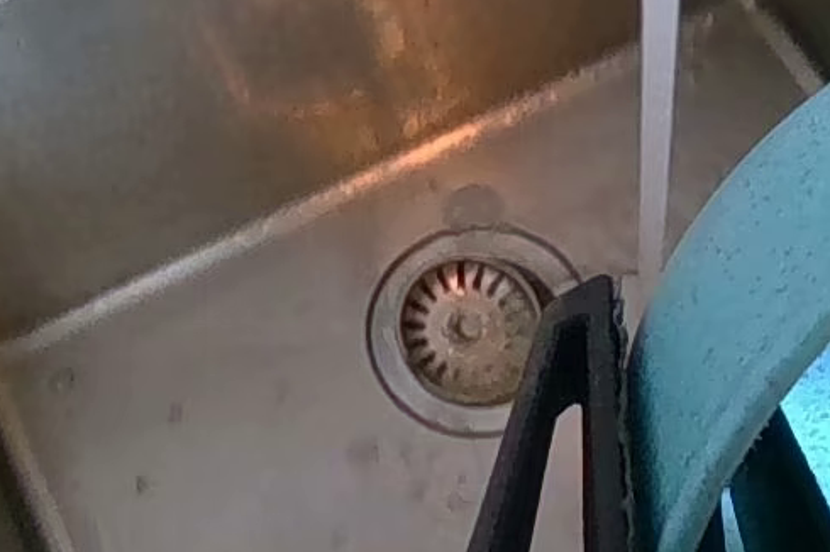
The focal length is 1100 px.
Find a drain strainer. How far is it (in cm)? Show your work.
Location: (470, 283)
Endpoints: (410, 414), (504, 228)
Span in pixels = sqrt((504 - 410)**2 + (414 - 228)**2) = 208 px
Actual span ~ 11.2 cm
Depth = focal length * actual span / span in pixels = 1100 * 11.2 / 208 = 59.2 cm
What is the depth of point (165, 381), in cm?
54.9
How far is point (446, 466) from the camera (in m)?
0.545
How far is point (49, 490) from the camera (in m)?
0.527
